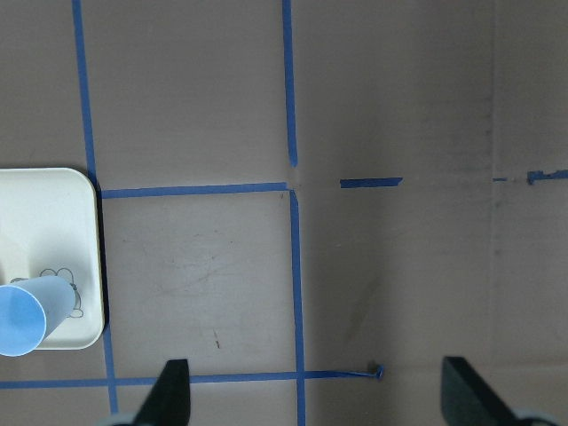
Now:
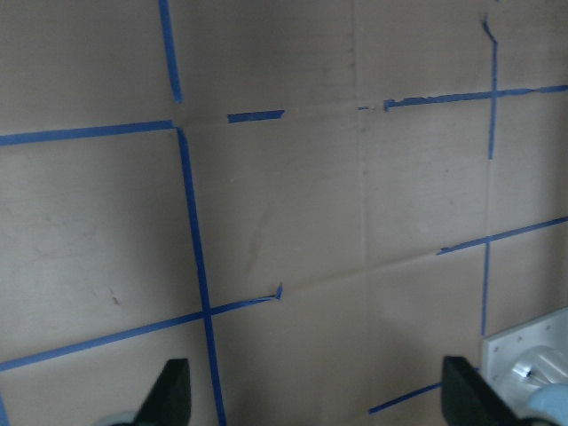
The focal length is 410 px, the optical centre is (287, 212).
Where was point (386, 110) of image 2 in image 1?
[531, 183]
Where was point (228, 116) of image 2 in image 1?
[341, 181]
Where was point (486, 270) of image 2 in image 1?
out of view
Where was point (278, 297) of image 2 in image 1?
[377, 376]
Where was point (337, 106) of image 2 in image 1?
[466, 175]
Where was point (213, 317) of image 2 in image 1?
[306, 381]
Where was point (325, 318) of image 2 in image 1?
[432, 411]
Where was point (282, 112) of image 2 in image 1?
[400, 180]
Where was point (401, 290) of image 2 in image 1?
[539, 400]
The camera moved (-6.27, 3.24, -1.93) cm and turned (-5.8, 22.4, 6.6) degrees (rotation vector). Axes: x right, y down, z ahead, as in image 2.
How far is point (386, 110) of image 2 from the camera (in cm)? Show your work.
In image 1: (531, 183)
Lens distortion: small
Corrected for the turn = (531, 183) rotated by (5.8, -22.4, -6.6) degrees = (343, 131)
Disparity in x = 343 − 386 = -43 px
Pixels from centre = 343 − 287 = 56 px
Depth = (focal length × move right − pixels from centre × move ahead) / disparity = (410 × (-6.27) − 56 × (-1.93)) / (-43) = (-2570.7 − (-108.08)) / (-43) = -2462.62 / (-43) = 57.3 cm
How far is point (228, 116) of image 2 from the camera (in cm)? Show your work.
In image 1: (341, 181)
Lens distortion: small
Corrected for the turn = (341, 181) rotated by (5.8, -22.4, -6.6) degrees = (171, 140)
Disparity in x = 171 − 228 = -57 px
Pixels from centre = 171 − 287 = -116 px
Depth = (focal length × move right − pixels from centre × move ahead) / disparity = (410 × (-6.27) − (-116) × (-1.93)) / (-57) = (-2570.7 − 223.88) / (-57) = -2794.58 / (-57) = 49.0 cm
